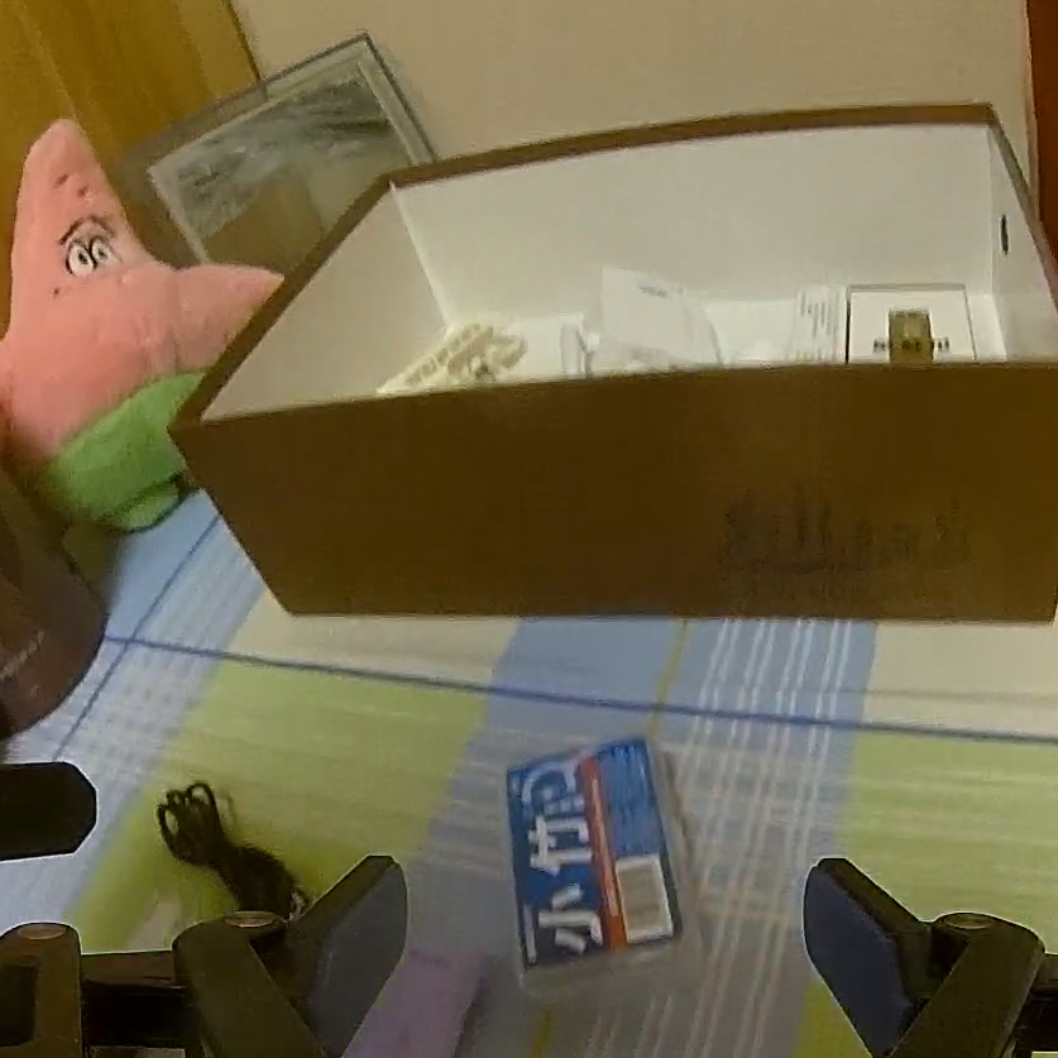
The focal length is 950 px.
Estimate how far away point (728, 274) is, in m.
0.498
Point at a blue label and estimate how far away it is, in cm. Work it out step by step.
Position in the image: (590, 845)
Endpoints: (512, 865), (668, 839)
Apparent span = √((668 - 512)² + (865 - 839)²) = 158 px
True span ≈ 4.8 cm
Depth = focal length × true span / apparent span = 950 × 4.8 / 158 = 28.9 cm
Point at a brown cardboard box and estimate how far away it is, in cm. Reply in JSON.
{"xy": [843, 491], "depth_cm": 30.1}
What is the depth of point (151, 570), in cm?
48.8
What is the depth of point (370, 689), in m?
0.391
